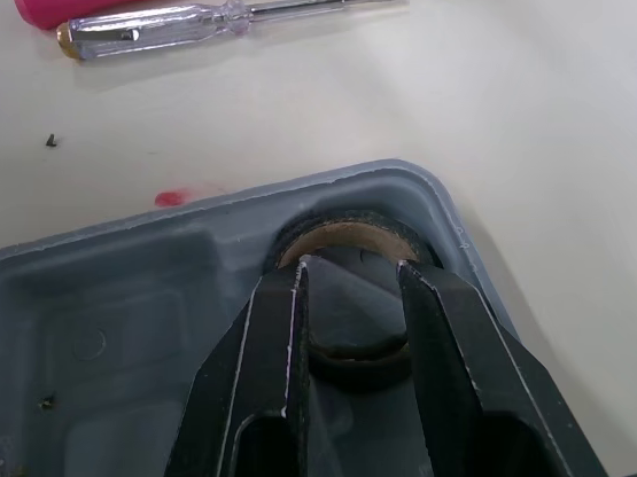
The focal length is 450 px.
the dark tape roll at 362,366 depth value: 9.6cm.
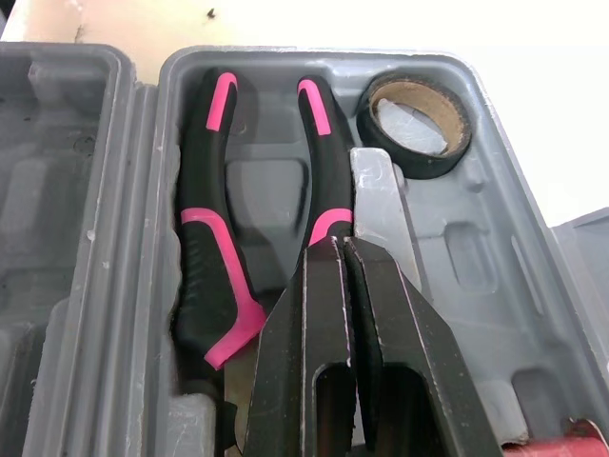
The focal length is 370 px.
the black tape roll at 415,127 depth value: 13.2cm.
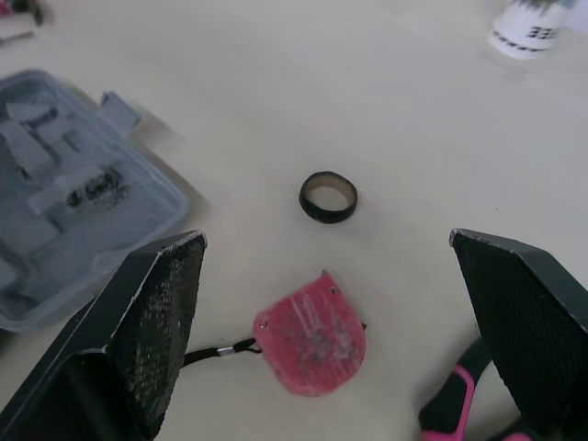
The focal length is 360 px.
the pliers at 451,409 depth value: 18.3cm.
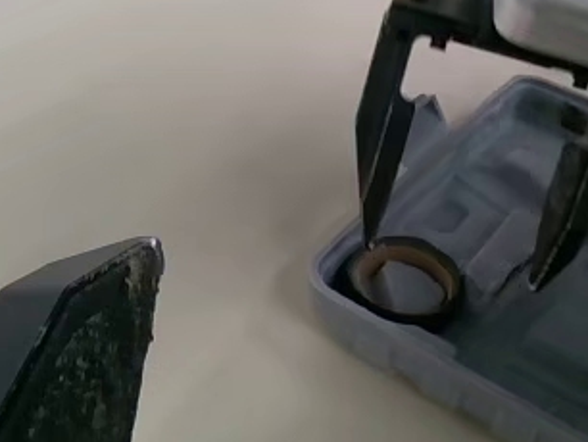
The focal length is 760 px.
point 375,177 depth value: 24.9cm.
